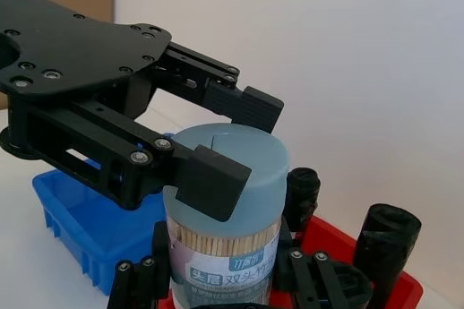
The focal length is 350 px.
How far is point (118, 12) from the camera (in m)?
0.84
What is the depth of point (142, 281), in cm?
13.0
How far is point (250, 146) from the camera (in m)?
0.13
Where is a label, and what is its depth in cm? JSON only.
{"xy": [222, 270], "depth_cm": 12.1}
